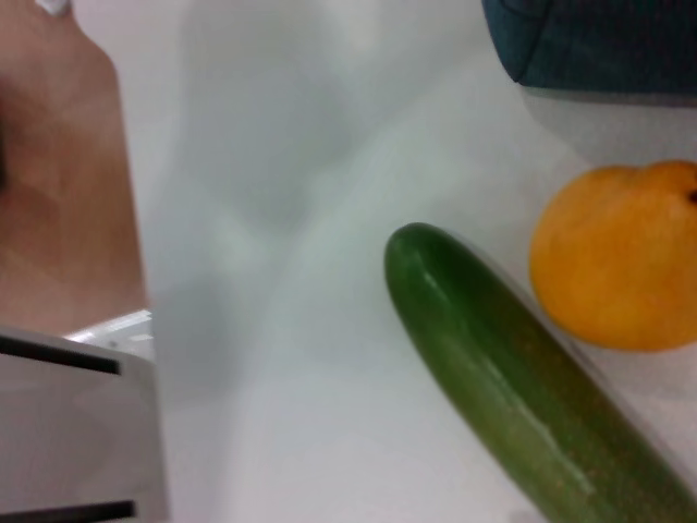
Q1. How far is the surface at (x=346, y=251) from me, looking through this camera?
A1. It's about 32.4 centimeters away.

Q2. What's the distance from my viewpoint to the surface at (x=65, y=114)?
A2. The depth is 163.7 centimeters.

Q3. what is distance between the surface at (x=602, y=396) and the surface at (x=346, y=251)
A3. My estimate is 13.4 centimeters.

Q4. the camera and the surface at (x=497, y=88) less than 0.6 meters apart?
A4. Yes.

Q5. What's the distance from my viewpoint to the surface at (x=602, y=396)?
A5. 25.2 centimeters.

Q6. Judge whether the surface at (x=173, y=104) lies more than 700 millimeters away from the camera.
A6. No.

